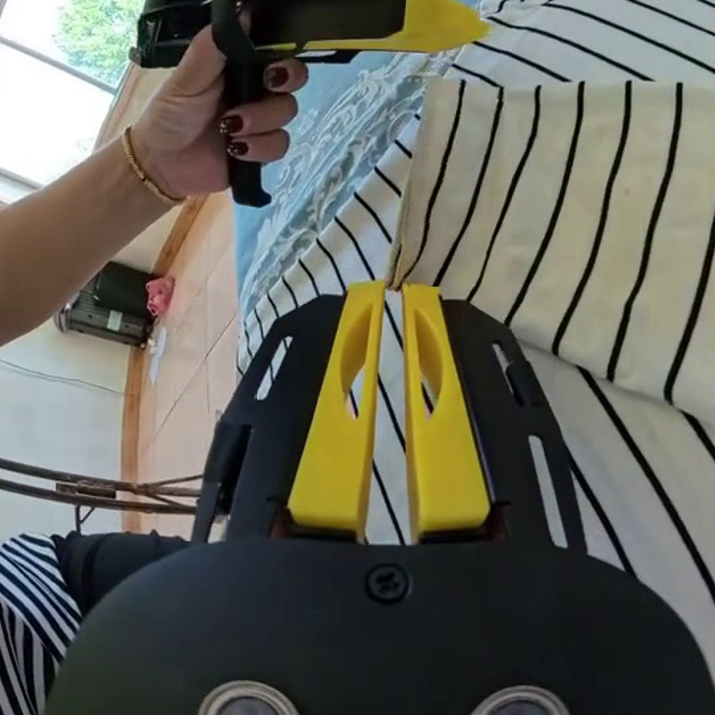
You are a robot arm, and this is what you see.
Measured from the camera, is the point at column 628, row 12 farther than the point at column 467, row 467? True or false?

true

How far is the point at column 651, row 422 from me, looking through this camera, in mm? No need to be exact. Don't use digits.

one hundred twenty millimetres

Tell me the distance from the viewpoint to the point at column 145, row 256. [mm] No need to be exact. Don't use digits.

three thousand seven hundred forty-seven millimetres

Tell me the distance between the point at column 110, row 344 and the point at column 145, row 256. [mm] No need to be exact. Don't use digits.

one thousand sixty-one millimetres

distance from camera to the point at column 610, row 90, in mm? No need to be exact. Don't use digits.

one hundred thirty-three millimetres

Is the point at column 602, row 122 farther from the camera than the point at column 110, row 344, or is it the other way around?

the point at column 110, row 344

